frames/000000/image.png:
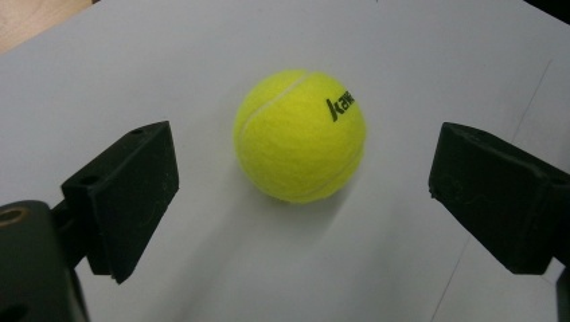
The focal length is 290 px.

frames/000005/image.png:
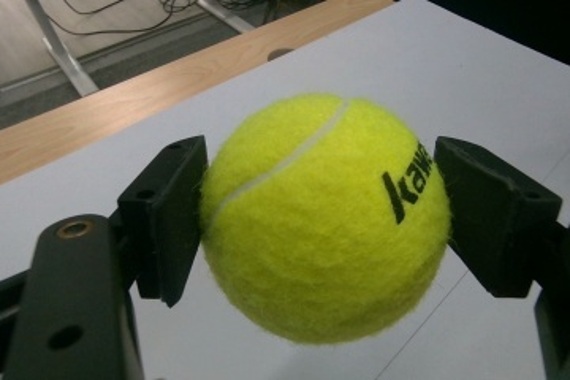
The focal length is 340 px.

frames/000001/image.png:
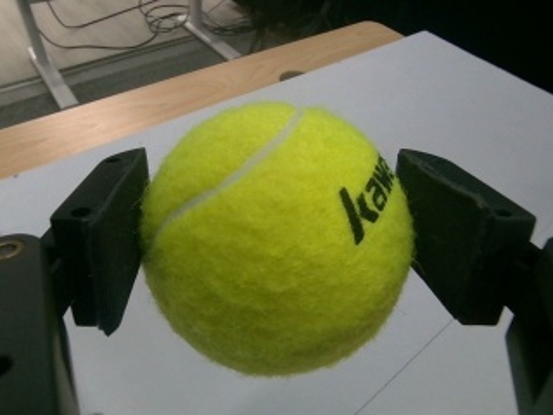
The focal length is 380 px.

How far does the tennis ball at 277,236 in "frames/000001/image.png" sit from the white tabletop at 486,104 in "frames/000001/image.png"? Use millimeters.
About 499 mm, straight-line.

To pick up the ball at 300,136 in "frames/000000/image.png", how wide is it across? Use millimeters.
roughly 60 mm

